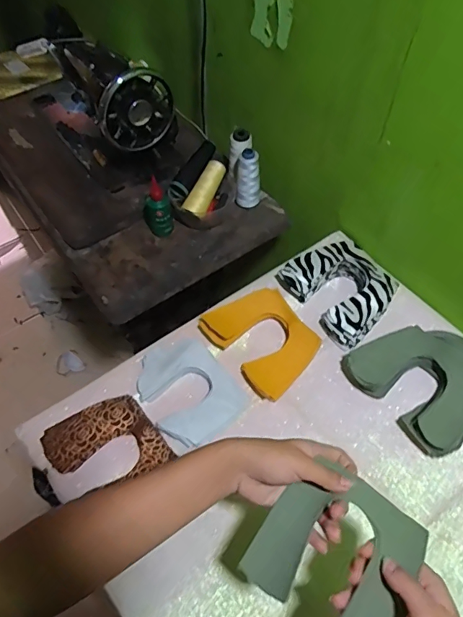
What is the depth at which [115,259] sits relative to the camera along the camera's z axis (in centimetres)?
81.9

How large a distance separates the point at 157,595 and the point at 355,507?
277 mm

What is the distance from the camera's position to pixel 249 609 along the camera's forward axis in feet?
1.701

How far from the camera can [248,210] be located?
866mm

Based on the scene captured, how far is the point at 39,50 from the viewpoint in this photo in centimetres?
88.4

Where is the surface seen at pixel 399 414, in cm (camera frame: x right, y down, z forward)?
(23.5, 14.7, 63.9)

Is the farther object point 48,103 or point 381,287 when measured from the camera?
point 48,103

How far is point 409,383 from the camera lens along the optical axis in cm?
66.4

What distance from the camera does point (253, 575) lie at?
0.408 meters

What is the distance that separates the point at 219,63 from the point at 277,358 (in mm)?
607

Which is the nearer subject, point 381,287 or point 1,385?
point 381,287

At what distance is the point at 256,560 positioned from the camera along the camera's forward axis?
0.413 metres

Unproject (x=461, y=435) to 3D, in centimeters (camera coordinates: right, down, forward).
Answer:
(29.5, 16.3, 58.6)

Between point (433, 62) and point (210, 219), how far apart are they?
0.424 m

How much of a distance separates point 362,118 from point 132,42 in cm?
79.9

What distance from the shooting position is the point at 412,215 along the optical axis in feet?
2.201

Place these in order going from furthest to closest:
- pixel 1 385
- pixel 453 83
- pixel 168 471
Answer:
1. pixel 1 385
2. pixel 453 83
3. pixel 168 471

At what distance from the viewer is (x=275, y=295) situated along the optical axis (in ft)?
2.333

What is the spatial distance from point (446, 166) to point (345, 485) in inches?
16.76

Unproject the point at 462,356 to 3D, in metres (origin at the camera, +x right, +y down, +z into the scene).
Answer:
(0.337, 0.070, 0.667)

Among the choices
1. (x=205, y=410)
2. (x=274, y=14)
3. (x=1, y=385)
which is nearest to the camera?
(x=205, y=410)

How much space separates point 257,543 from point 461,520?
29.9cm

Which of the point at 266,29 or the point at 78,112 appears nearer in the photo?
the point at 266,29
